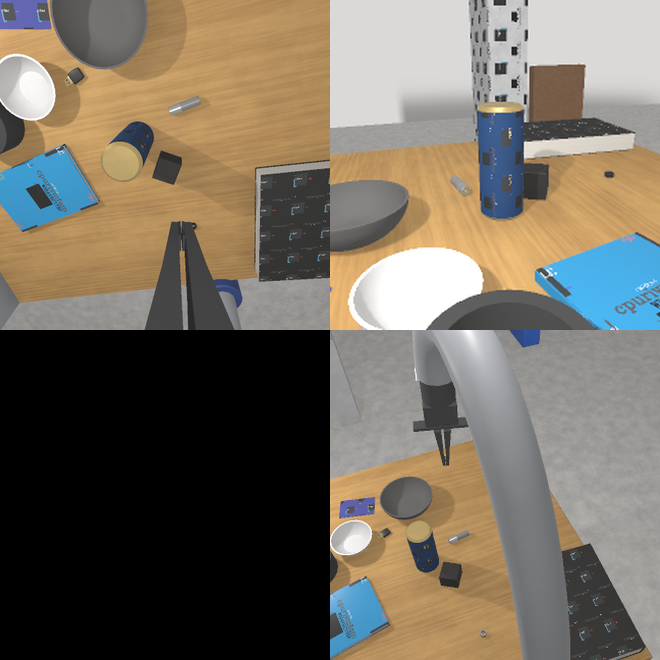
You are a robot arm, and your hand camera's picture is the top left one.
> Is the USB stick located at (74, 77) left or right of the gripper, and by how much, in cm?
Roughly 16.0cm left for the USB stick located at (74, 77).
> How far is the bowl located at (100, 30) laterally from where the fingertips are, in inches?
My estimate is 4.4in left.
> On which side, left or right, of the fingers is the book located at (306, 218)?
Right, judging by the image.
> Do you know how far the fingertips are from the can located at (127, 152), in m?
approx 0.171m
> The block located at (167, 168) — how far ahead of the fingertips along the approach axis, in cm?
Something like 25.7cm.
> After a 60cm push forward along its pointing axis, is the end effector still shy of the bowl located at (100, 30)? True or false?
False.
